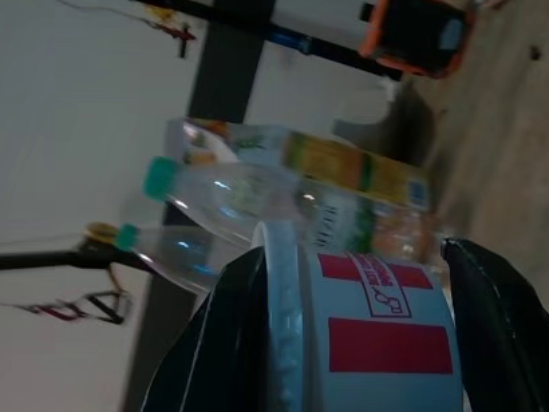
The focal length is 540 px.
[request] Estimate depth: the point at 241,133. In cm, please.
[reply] 35.6
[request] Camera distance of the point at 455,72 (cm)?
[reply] 44.4
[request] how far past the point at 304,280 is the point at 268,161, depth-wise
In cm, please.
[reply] 23.6
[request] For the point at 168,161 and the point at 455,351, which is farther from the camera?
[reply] point at 168,161
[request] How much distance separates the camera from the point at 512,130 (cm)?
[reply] 29.0
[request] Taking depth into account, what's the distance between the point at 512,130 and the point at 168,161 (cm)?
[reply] 20.9
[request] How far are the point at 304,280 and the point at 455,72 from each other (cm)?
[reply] 40.3
